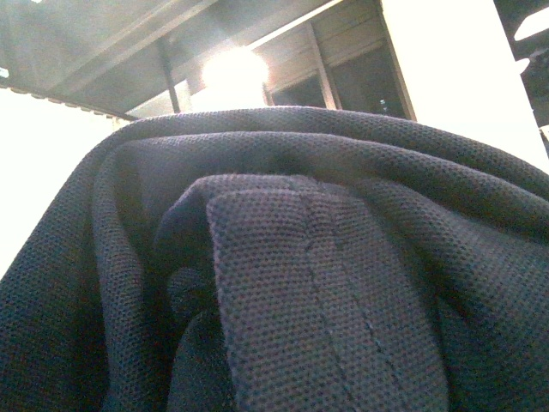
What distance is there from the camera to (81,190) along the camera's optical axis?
77mm

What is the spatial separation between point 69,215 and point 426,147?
7.9 cm

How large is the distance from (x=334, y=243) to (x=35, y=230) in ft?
0.214

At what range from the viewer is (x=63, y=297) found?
0.065 metres

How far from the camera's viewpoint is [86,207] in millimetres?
73

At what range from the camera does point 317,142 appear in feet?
0.234

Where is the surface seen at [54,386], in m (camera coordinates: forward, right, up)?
(0.069, -0.045, -0.036)

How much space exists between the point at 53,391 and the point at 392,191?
7.9cm

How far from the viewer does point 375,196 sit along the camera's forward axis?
0.214 feet

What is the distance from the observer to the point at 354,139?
0.244 feet

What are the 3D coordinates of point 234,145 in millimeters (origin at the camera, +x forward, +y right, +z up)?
(71, -8, 13)

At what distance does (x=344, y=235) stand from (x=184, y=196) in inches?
1.23

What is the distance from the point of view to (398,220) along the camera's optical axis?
0.065 m

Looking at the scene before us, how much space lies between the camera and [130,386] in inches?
2.76
